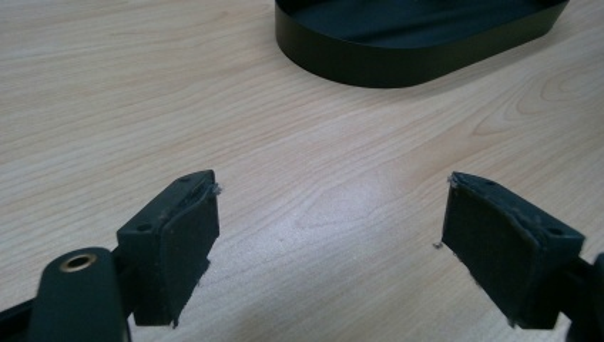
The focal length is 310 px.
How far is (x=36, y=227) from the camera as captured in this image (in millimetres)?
139

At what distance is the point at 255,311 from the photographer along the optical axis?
0.122 metres

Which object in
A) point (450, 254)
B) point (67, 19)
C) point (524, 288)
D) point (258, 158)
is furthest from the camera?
point (67, 19)

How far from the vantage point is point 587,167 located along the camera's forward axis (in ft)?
0.588

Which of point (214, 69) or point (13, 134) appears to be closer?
point (13, 134)

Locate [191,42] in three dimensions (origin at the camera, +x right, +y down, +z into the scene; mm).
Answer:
(-89, -103, 246)

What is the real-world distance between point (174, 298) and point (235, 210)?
80 mm

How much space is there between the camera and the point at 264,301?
12.4cm

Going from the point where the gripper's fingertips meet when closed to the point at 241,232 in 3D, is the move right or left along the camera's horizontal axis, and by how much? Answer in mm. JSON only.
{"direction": "left", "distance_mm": 38}

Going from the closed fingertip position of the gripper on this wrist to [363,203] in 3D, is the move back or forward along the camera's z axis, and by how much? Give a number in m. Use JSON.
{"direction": "forward", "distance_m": 0.043}

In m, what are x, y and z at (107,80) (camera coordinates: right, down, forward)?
(-0.133, -0.062, 0.210)

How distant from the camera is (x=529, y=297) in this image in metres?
0.066

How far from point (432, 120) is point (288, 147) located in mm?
97

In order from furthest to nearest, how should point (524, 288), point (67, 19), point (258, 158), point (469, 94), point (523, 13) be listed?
point (523, 13), point (67, 19), point (469, 94), point (258, 158), point (524, 288)

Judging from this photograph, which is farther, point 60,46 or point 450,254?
point 60,46

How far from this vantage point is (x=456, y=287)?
0.432 ft

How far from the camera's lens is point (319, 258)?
0.449 ft

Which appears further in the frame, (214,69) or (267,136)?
(214,69)

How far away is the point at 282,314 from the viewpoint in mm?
122

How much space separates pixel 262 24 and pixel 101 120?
15.5cm

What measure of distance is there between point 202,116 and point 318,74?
8.7 centimetres

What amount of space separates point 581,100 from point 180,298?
0.934 ft

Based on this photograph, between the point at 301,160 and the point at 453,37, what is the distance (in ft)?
0.658

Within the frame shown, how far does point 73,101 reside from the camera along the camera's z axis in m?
0.194

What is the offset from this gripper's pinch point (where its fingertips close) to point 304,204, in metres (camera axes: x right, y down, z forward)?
(-0.009, 0.009, 0.041)

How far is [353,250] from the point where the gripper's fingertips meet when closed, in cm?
4.1

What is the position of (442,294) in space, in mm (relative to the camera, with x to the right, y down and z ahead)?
(59, 52, 129)
